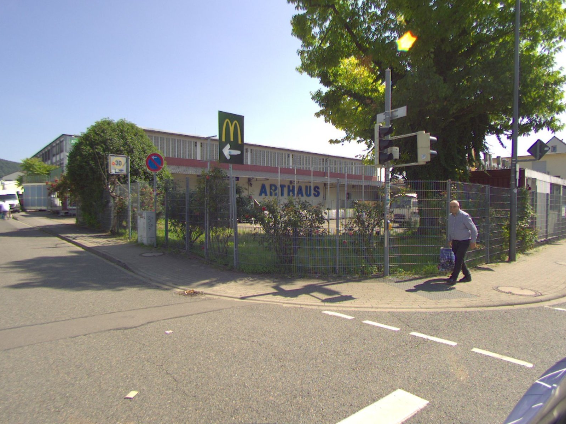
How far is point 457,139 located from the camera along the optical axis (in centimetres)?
1336

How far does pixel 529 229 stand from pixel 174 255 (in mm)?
11833

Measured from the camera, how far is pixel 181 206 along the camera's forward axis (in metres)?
10.4

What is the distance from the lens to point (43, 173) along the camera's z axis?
1708 inches

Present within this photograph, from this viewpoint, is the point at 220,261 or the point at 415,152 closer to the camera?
the point at 220,261

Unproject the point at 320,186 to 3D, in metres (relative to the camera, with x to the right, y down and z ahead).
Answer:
(5.02, -3.30, 47.63)

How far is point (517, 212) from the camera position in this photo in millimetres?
11548

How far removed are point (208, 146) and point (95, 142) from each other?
399 inches

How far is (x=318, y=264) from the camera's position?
8.08m

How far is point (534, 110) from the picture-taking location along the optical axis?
11.6m

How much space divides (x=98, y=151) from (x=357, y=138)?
12053mm

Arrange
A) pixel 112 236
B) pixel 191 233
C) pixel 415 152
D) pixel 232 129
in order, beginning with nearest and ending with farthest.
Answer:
pixel 232 129, pixel 191 233, pixel 112 236, pixel 415 152

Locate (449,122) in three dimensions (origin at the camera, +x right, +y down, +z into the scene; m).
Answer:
(6.23, -3.25, 13.53)

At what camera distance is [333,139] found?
19.1 metres

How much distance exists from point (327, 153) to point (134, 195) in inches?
1454

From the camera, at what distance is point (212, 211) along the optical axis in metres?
9.15

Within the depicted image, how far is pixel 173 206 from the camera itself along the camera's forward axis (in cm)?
1083

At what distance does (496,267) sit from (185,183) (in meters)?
8.41

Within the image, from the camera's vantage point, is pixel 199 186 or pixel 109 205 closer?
pixel 199 186

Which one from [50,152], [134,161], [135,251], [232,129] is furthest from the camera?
[50,152]

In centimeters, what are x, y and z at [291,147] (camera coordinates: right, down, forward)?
(99, -757, 4298)

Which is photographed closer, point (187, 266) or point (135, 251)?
point (187, 266)

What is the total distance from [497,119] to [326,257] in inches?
435
